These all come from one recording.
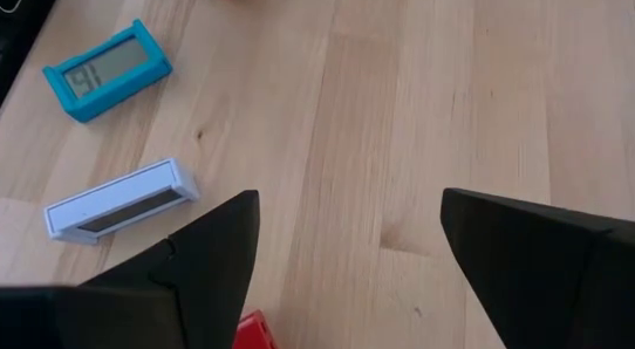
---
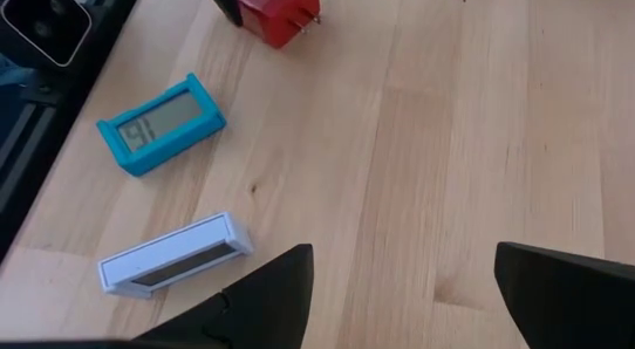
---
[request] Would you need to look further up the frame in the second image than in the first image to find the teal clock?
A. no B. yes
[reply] A.
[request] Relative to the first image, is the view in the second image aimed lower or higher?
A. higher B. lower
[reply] A.
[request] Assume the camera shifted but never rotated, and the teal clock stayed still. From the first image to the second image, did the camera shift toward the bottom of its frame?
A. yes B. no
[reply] B.
